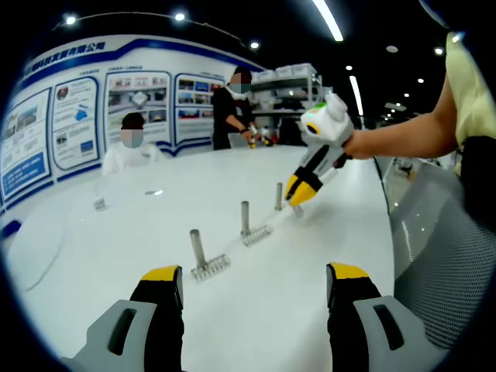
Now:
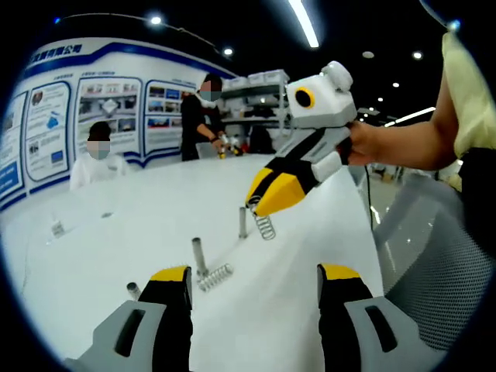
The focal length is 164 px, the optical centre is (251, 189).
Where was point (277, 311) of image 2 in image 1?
[305, 263]
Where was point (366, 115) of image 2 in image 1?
[393, 111]
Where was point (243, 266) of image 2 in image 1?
[278, 230]
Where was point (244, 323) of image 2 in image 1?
[279, 270]
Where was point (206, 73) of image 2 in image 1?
[235, 66]
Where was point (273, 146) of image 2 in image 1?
[302, 138]
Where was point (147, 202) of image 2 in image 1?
[188, 182]
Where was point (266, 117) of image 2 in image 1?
[296, 109]
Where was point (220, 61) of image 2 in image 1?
[247, 55]
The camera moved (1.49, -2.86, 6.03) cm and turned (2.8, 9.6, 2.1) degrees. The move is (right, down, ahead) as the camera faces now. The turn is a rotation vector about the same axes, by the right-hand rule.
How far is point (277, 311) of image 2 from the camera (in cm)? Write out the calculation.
Same point in image 1: (305, 263)
Lens distortion: too large to triangulate
Depth ~ 14.6 cm
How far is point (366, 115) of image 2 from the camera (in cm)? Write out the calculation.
Same point in image 1: (393, 111)
Lens distortion: too large to triangulate
Depth ~ 429.4 cm
